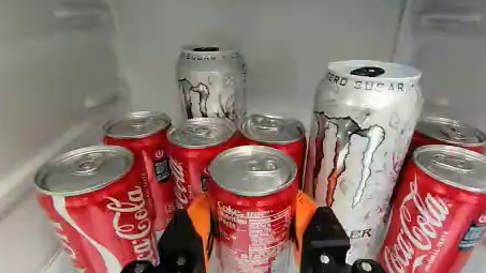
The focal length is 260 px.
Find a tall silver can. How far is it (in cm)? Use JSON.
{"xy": [367, 102], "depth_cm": 14.7}
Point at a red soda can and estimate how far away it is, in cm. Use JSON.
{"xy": [267, 172], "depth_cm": 14.1}
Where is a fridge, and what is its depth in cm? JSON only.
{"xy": [53, 3], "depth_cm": 21.7}
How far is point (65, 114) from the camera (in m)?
0.23
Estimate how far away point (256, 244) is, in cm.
14.6
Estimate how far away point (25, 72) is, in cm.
18.9
